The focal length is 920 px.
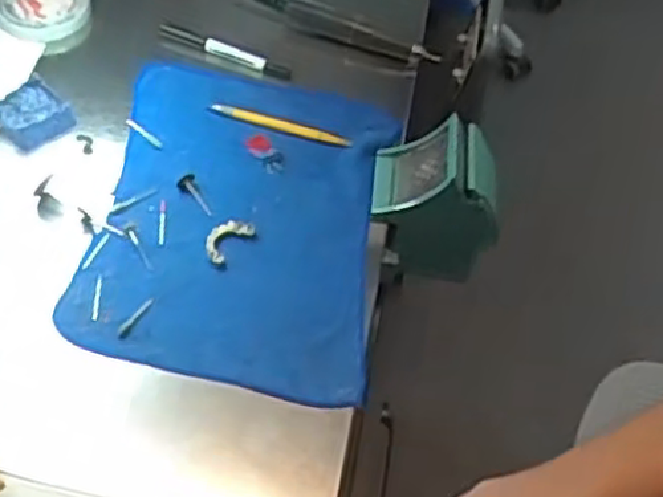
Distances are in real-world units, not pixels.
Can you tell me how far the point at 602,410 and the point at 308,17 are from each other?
1.977ft

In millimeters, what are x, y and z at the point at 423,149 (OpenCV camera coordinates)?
(81, -89, 833)

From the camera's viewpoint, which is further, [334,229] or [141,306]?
[334,229]

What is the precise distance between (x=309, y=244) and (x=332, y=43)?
25.8 centimetres

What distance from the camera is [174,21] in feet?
3.019

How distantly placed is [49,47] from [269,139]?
0.265 metres

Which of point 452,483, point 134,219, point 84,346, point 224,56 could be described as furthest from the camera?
point 452,483

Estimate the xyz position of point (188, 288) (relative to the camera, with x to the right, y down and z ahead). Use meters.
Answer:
(-0.118, 0.033, 0.754)

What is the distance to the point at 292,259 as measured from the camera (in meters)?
0.792

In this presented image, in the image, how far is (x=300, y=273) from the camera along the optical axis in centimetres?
78.5

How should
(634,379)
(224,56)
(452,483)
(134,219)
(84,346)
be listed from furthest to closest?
(452,483), (634,379), (224,56), (134,219), (84,346)

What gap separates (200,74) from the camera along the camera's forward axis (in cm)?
91.7

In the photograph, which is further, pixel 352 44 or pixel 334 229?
pixel 352 44

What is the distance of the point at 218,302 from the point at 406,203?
189 mm

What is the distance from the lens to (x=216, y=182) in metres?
0.822

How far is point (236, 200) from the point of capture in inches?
32.18

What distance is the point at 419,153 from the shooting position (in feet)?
2.727

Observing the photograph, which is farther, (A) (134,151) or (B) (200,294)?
(A) (134,151)

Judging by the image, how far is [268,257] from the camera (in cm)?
78.9

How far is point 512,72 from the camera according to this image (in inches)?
85.04

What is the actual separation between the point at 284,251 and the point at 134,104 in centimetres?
22.0

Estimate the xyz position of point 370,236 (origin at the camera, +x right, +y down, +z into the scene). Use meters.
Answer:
(0.033, -0.011, 0.813)

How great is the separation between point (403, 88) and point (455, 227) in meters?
0.216
